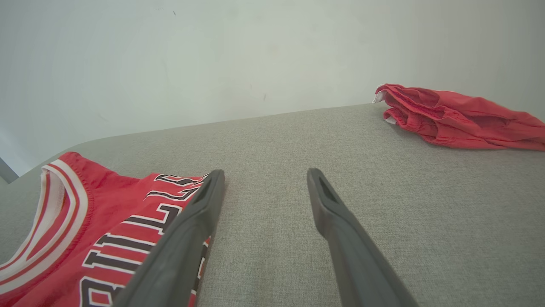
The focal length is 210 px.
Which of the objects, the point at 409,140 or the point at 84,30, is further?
the point at 84,30

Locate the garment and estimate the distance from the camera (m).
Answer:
(98, 225), 0.198 m

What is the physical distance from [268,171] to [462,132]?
0.772ft

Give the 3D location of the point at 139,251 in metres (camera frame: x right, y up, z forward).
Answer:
(-0.106, -0.065, 0.163)

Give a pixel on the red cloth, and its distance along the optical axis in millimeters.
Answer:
(460, 117), 236 millimeters

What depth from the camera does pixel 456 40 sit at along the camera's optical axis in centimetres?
48.5

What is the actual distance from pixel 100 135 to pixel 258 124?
2.168 feet

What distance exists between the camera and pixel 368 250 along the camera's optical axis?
0.067 m

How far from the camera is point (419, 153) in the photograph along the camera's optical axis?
252 millimetres

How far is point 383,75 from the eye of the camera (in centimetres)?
54.7

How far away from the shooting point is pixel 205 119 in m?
0.663

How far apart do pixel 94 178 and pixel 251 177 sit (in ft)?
0.604

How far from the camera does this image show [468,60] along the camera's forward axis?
0.503 meters

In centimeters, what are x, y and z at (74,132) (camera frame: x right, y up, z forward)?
(-71.9, 13.5, 73.2)

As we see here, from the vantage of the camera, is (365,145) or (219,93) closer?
(365,145)

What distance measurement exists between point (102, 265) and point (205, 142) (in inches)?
9.94

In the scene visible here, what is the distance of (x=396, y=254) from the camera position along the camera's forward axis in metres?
0.164

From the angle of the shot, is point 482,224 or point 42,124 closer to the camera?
point 482,224

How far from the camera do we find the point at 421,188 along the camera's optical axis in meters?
0.210
